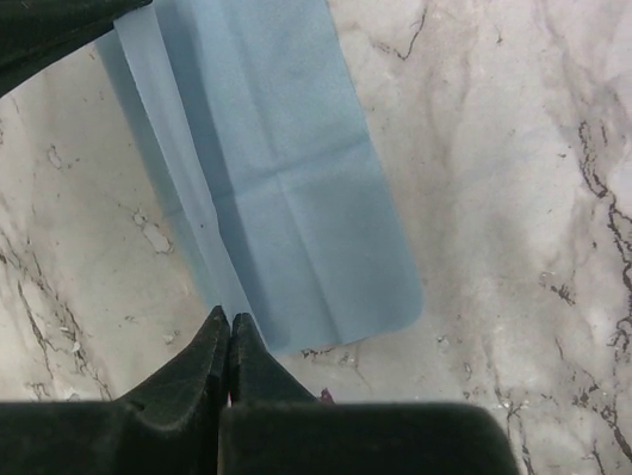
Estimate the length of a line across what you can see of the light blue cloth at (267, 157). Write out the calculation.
Actual size ~ 7.7 cm
Endpoints: (161, 193), (365, 125)
Size in the image = sqrt((365 - 161)**2 + (193 - 125)**2) = 215 px
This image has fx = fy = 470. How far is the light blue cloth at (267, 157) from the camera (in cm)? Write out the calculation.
Distance = focal length * actual size / size in the image = 470 * 7.7 / 215 = 16.8 cm
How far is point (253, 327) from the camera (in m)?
0.127
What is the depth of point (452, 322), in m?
0.150
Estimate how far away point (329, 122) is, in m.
0.147
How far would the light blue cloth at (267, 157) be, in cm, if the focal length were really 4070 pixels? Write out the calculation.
Distance = focal length * actual size / size in the image = 4070 * 7.7 / 215 = 145.8 cm
